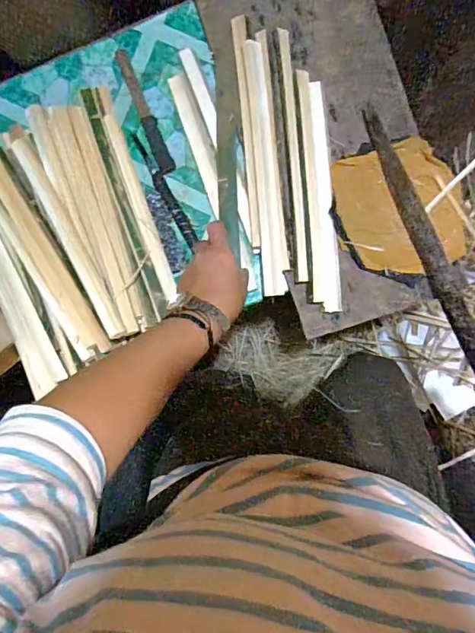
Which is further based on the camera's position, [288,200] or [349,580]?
[288,200]

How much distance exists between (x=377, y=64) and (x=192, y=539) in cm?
59.1

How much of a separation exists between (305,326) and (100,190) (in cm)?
30.7

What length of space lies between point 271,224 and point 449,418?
585 mm

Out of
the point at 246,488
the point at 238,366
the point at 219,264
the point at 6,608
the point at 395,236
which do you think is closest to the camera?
the point at 6,608

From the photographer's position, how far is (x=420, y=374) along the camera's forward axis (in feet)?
2.910

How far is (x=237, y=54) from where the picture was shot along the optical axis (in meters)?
0.574

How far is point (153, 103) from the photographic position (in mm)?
622

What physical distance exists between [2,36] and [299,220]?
49.8 centimetres

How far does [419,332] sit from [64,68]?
0.740 meters

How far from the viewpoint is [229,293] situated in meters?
0.497

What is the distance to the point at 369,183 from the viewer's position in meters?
0.571

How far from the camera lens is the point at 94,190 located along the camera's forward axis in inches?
22.44

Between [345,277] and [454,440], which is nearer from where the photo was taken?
[345,277]

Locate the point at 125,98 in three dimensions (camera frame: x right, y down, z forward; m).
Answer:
(-0.152, -0.298, 0.625)

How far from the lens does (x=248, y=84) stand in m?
0.569

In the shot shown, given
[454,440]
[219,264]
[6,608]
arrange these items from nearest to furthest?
[6,608], [219,264], [454,440]

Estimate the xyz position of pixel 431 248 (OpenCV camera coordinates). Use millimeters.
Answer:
(227, -80, 536)

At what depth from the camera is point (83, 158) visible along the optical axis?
0.575 meters

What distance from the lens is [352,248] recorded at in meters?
0.571

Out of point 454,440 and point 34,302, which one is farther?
point 454,440

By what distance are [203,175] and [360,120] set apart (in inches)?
8.29

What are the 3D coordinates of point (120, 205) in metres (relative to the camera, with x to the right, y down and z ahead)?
(-0.145, -0.139, 0.570)
